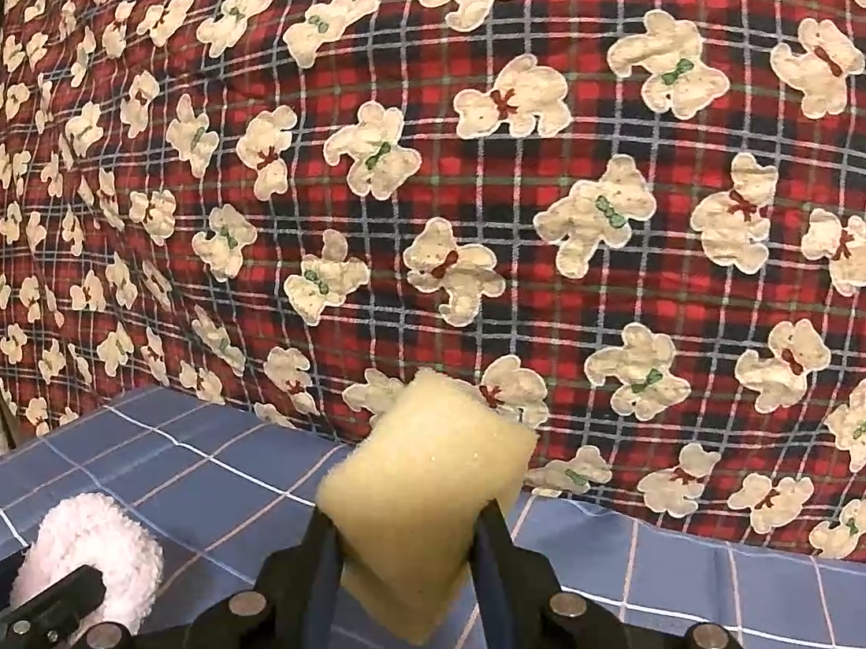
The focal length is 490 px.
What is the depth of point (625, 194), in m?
0.255
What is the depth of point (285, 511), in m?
0.349
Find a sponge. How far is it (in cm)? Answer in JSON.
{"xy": [403, 503], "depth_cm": 11.1}
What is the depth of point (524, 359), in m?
0.329
